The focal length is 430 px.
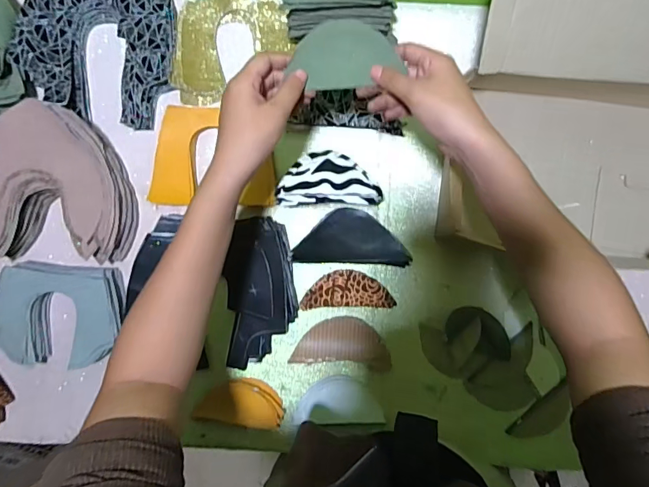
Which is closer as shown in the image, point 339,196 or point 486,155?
point 486,155

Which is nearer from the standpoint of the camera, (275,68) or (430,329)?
(275,68)

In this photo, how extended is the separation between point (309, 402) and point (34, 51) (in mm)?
552

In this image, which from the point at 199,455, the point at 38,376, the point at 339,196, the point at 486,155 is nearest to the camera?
the point at 486,155

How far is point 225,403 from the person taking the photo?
0.57 metres

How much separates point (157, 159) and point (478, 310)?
45.8cm

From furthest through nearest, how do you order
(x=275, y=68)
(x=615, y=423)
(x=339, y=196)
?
(x=339, y=196) → (x=275, y=68) → (x=615, y=423)

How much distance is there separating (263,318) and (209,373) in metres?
0.11

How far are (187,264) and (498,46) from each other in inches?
14.74

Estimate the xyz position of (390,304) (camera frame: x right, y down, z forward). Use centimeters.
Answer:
(8.6, 7.9, 54.3)

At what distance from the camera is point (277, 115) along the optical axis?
0.37 meters

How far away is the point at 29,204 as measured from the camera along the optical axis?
0.56m

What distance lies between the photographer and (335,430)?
0.51 meters

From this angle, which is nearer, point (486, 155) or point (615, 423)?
point (615, 423)

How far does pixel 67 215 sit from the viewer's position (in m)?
0.53

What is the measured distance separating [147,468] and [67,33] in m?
0.54

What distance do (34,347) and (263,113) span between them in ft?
1.42

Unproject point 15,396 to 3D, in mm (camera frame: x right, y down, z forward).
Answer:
(-402, 200, 592)

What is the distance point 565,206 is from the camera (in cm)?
54.5

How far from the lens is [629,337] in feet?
1.00

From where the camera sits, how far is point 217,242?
0.38 meters

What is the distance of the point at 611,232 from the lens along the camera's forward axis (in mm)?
534

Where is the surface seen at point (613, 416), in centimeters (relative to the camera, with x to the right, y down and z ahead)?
(18.3, 10.9, 25.8)
